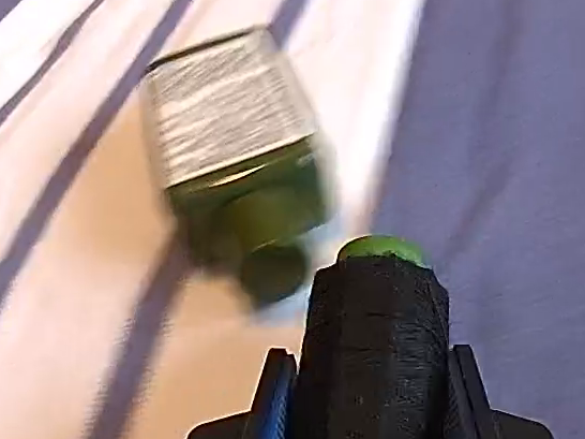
What would you say the width of the dark green bottle at (229, 111) is, in inches? Digits only.
=> 1.5
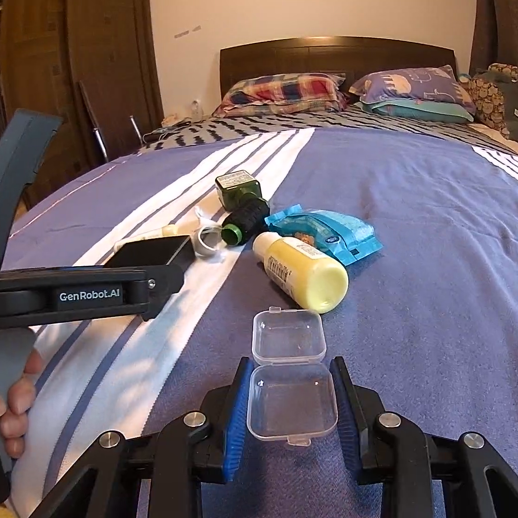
What would you say the width of the yellow bottle at (311, 277) is, in inches? Digits only.
=> 1.2
